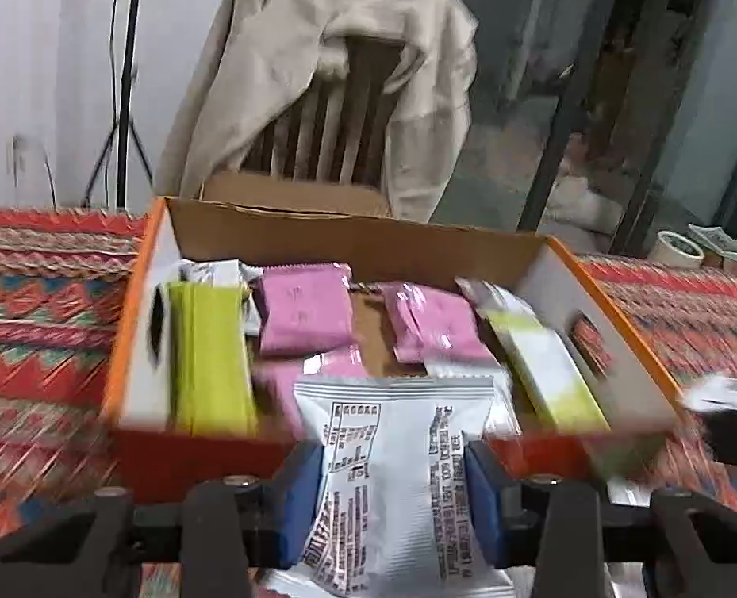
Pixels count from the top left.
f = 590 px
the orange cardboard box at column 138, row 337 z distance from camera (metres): 0.30
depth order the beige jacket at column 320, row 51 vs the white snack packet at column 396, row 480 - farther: beige jacket
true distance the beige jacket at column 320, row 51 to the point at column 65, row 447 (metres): 0.96
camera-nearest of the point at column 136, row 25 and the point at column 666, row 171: point at column 136, row 25
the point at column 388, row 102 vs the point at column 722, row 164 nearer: point at column 388, row 102
